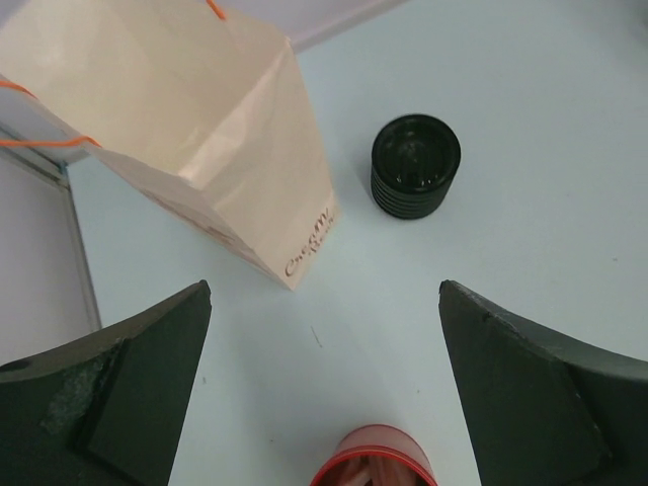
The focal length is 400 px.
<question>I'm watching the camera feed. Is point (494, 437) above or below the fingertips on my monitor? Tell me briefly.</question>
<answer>In the image, point (494, 437) is below the fingertips.</answer>
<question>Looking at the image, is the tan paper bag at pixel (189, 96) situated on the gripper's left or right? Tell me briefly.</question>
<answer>Looks like left.</answer>
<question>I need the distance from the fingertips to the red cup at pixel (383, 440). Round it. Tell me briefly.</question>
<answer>9 inches.</answer>
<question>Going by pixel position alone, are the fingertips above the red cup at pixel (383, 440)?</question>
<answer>Yes.</answer>
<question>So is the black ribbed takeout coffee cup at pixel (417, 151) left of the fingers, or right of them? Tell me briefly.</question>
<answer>Should be right.</answer>
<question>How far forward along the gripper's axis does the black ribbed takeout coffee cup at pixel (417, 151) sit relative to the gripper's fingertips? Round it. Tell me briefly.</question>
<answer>Roughly 10 inches.</answer>
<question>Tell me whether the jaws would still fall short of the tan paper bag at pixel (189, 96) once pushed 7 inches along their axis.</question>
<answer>yes</answer>
